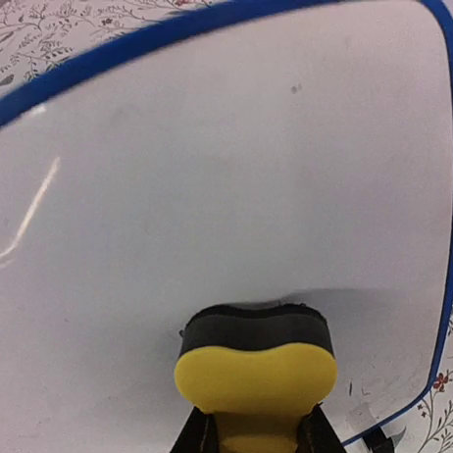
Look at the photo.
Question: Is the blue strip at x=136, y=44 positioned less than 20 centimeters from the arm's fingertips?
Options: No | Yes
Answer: Yes

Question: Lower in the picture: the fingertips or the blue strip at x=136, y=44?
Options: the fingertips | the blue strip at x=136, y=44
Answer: the fingertips

